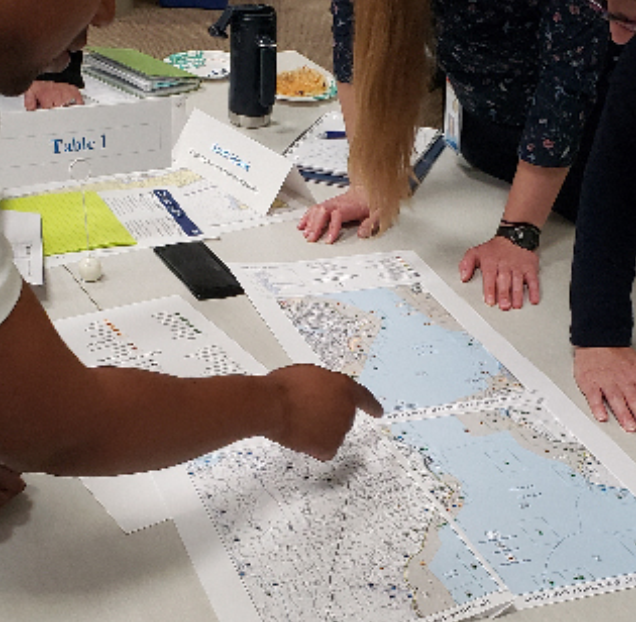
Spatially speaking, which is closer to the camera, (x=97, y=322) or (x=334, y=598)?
(x=334, y=598)

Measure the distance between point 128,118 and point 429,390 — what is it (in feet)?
2.17

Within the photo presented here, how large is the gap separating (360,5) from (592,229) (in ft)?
1.63

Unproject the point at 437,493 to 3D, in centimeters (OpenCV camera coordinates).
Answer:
(10, 16, 89)

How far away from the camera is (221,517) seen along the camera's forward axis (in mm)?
859

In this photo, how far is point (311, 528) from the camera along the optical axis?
0.85m

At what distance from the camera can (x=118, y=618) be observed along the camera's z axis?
77 centimetres

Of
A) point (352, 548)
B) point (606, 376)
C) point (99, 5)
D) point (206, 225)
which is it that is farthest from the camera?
point (206, 225)

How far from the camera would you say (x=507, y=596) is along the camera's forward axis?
0.80 m

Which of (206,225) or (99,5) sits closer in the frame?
(99,5)

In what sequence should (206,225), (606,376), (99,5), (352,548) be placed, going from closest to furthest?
(99,5)
(352,548)
(606,376)
(206,225)

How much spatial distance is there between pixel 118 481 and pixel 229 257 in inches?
17.3

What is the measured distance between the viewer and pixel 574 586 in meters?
0.82

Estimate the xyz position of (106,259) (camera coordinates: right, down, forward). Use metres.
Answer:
(-0.26, -0.06, 1.24)

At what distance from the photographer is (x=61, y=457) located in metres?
0.66

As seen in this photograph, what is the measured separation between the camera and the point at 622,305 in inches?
44.2

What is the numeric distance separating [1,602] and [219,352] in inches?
14.0

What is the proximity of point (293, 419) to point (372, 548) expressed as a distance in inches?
4.7

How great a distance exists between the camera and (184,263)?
1.22m

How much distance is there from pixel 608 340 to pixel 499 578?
38cm

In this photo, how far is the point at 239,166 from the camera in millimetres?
1431

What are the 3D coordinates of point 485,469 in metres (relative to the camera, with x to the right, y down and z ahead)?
(0.15, 0.14, 0.93)

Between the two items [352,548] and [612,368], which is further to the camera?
[612,368]
